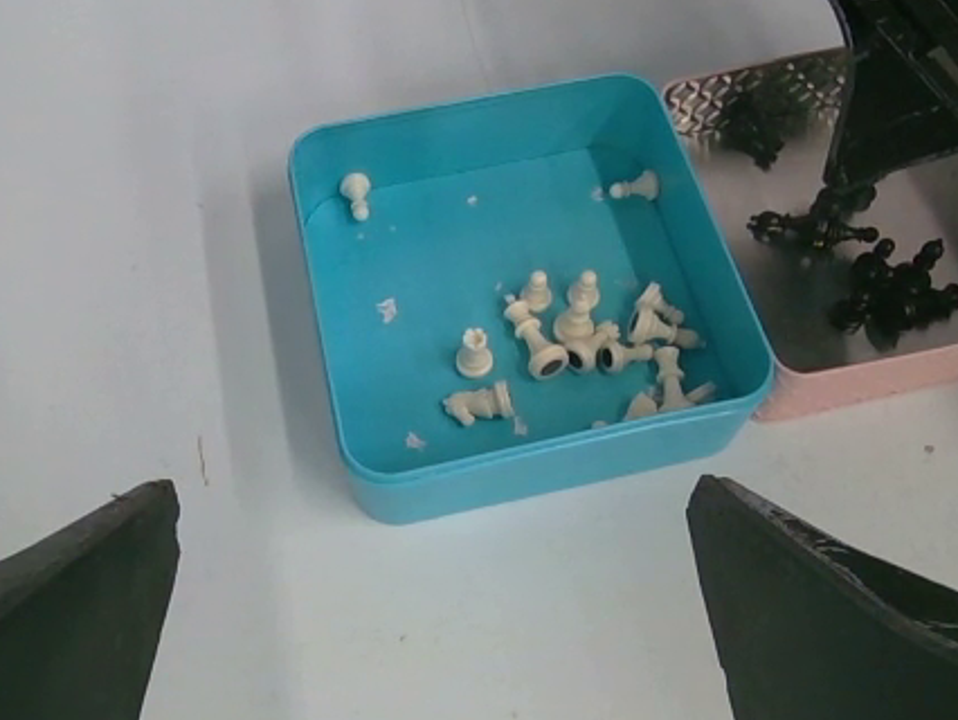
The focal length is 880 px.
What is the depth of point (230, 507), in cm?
39.9
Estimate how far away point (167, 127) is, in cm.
49.6
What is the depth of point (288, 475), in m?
0.405
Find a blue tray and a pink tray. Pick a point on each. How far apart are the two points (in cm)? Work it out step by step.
Blue tray: pixel (527, 487), depth ≈ 38.3 cm
Pink tray: pixel (934, 367), depth ≈ 39.1 cm
Gap in the image plane ≈ 19.1 cm
Depth gap = 39.1 - 38.3 = 0.8 cm
Distance = sqrt(gap in the image plane^2 + depth gap^2) = sqrt(19.1^2 + 0.8^2) = 19.1 cm
